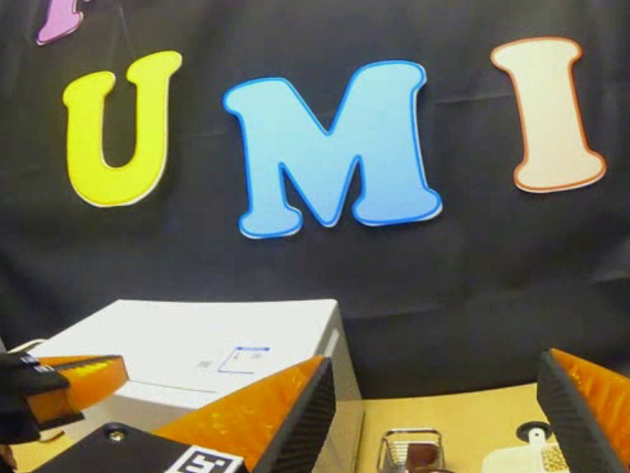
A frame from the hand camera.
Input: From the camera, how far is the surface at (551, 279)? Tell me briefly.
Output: The z-distance from the camera to the surface at (551, 279) is 0.631 m.
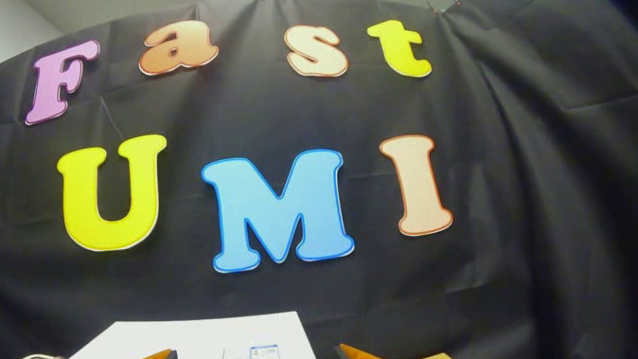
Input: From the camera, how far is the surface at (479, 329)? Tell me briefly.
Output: The z-distance from the camera to the surface at (479, 329) is 0.747 m.
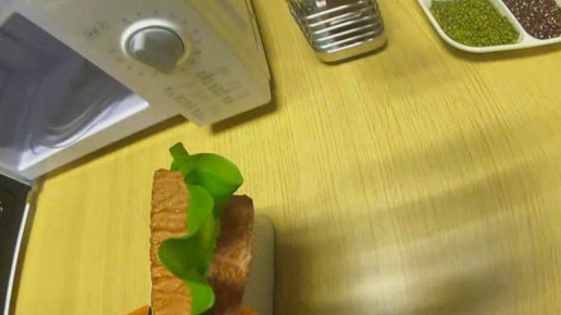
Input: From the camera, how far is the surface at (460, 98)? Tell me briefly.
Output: The z-distance from the camera to the surface at (460, 98) is 0.259 m.
